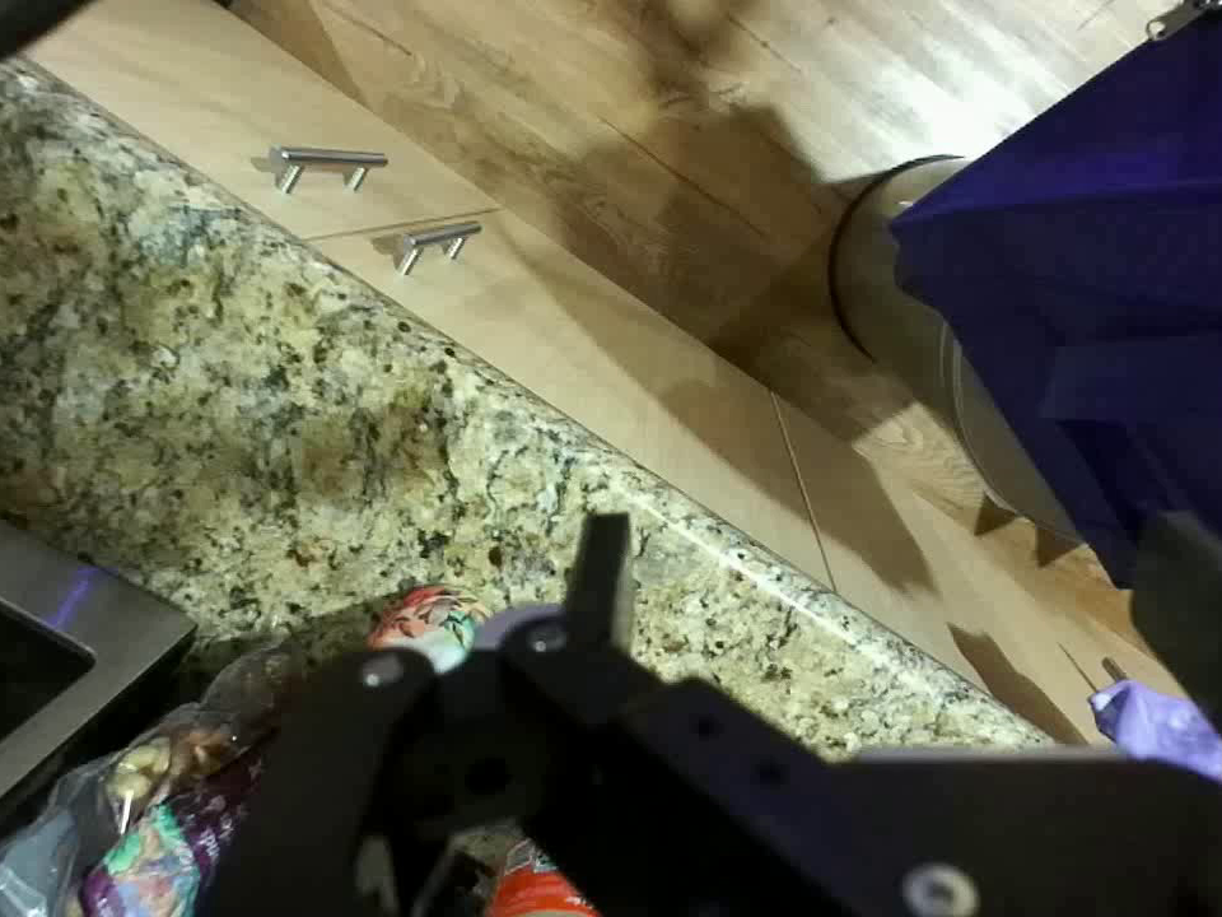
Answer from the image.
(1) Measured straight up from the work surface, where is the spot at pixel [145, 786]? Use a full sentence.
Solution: The spot at pixel [145, 786] is 10.6 cm above the work surface.
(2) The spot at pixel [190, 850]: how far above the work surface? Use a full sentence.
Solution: The spot at pixel [190, 850] is 10.3 cm above the work surface.
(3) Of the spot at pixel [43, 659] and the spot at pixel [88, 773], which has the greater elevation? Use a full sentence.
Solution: Of the spot at pixel [43, 659] and the spot at pixel [88, 773], the spot at pixel [88, 773] is higher.
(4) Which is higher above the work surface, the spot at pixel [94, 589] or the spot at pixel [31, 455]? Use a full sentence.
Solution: Of the spot at pixel [94, 589] and the spot at pixel [31, 455], the spot at pixel [94, 589] is higher.
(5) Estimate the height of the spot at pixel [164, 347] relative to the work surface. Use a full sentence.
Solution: The spot at pixel [164, 347] is 0.0 cm above the work surface.
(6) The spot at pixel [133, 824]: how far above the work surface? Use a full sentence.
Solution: Relative to the work surface, the height of the spot at pixel [133, 824] is 11.3 cm.
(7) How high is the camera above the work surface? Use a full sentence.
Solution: The lens's height over the work surface is 45.5 cm.
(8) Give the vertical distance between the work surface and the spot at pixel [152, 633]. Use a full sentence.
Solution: The spot at pixel [152, 633] is 5.6 cm above the work surface.
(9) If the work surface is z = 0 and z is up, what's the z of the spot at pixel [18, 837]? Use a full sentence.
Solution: The spot at pixel [18, 837] is 15.1 cm above the work surface.
